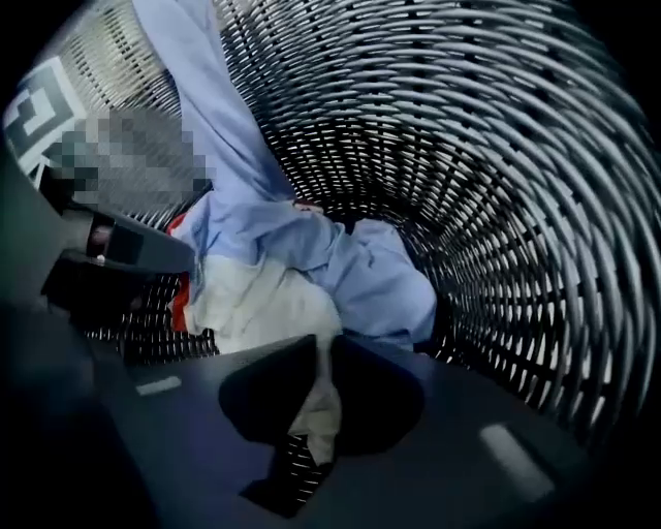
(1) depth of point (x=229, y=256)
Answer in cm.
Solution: 15.5
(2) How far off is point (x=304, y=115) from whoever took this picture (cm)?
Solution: 12.4
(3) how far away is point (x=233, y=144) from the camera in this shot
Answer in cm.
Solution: 12.8
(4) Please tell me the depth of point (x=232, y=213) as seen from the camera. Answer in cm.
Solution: 14.9
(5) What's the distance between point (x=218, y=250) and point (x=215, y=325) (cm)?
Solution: 8.7
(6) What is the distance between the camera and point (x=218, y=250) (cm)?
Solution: 15.6
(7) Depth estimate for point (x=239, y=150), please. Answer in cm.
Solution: 13.4
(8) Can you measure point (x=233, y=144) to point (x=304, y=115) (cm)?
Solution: 8.0
